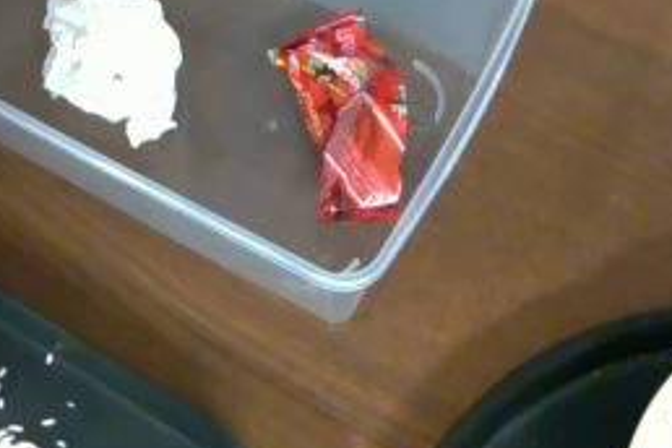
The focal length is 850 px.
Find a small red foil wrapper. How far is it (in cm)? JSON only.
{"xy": [342, 71], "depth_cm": 43.0}
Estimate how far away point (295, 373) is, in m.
0.398
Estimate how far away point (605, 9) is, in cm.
49.0
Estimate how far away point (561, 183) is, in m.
0.441
